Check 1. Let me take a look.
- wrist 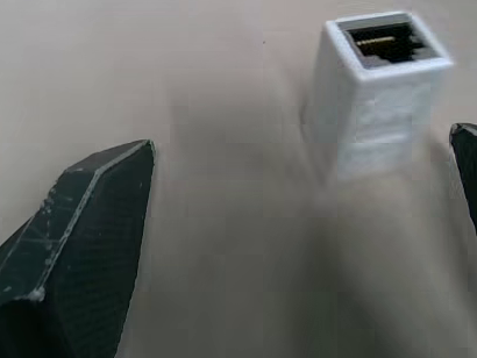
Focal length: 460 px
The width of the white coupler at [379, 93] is 2.6 cm.
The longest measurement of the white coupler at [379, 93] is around 3.9 cm.
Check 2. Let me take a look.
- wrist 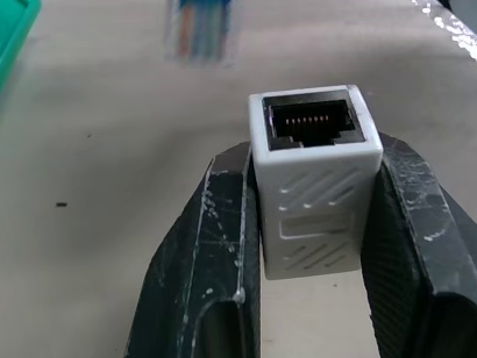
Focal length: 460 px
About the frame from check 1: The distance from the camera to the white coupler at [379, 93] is 9.1 cm.
